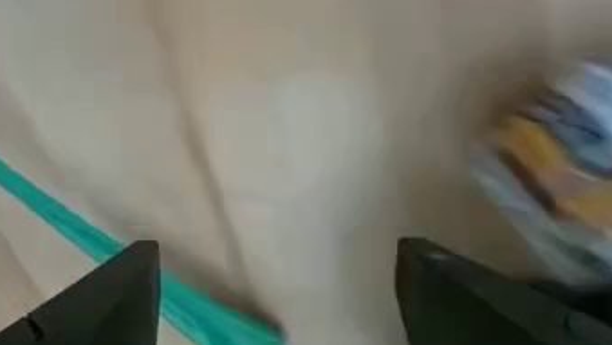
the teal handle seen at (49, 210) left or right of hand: left
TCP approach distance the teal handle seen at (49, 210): 0.059 metres
